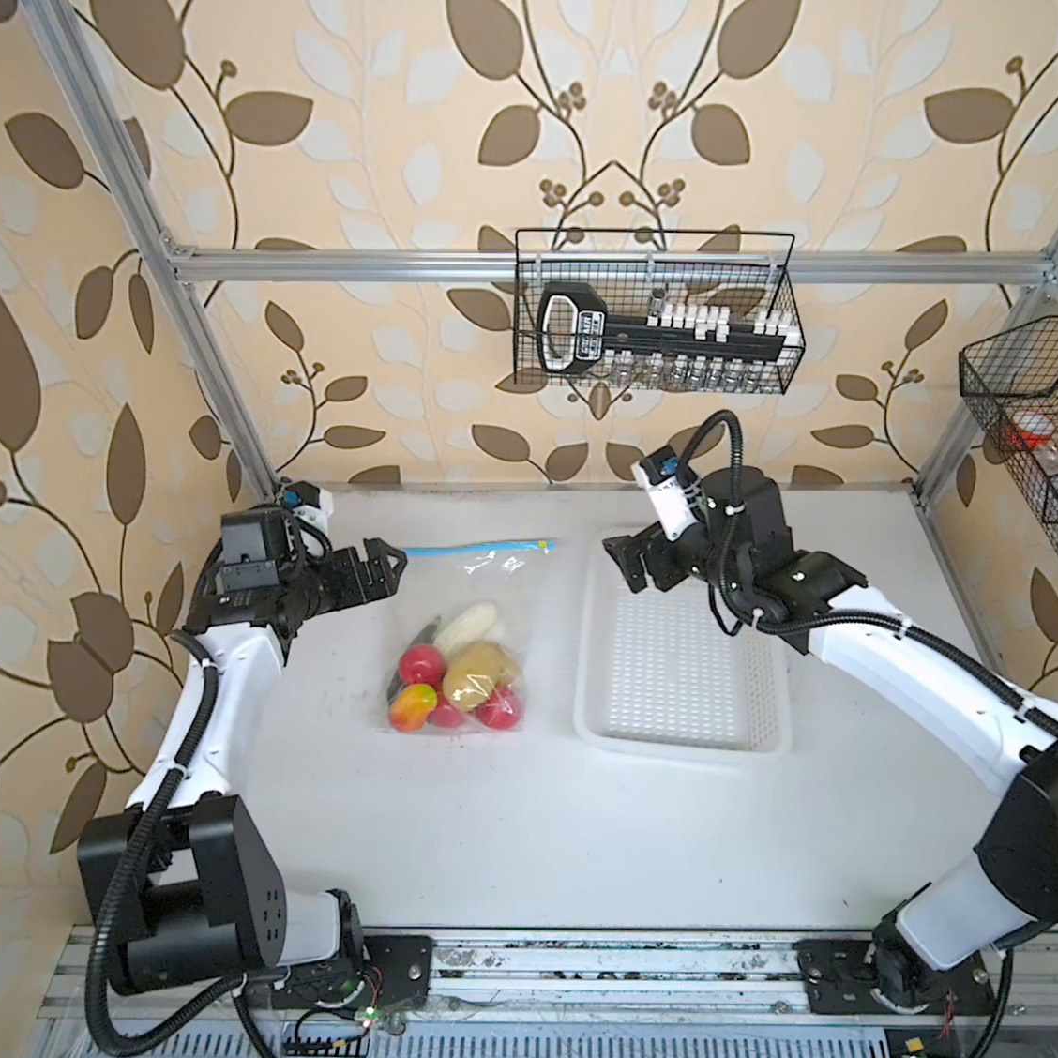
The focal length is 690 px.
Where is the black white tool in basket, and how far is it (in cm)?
(576, 331), 84.9 cm
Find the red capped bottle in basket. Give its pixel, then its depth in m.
(1031, 429), 0.821 m
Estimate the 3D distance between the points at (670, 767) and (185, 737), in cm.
61.5
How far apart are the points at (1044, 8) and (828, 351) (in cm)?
42.7
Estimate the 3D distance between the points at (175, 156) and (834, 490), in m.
1.100
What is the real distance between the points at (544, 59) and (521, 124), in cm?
7.0
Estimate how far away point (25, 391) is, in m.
0.726
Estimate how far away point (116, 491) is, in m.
0.849
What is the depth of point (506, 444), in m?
1.189
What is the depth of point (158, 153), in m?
0.844
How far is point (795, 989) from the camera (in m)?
0.747
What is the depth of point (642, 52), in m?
0.763
